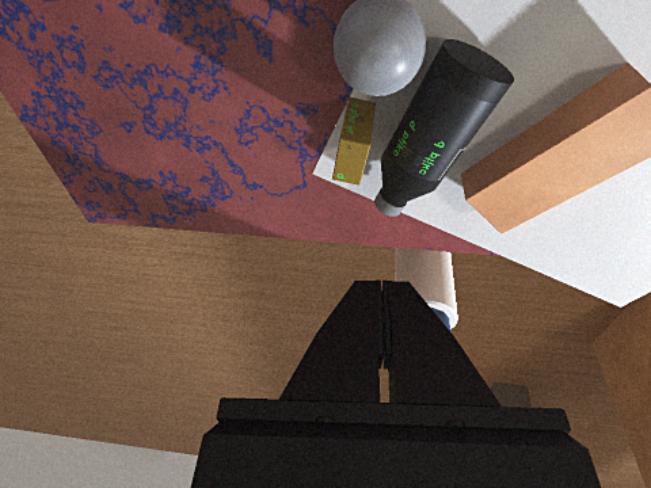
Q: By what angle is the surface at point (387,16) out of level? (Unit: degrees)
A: 51
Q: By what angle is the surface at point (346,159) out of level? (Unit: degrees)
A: 0
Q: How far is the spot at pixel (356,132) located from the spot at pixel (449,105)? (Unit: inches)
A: 3
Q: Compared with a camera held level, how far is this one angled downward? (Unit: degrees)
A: 43
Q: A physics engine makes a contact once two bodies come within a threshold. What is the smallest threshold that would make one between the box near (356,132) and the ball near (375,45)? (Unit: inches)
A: 1
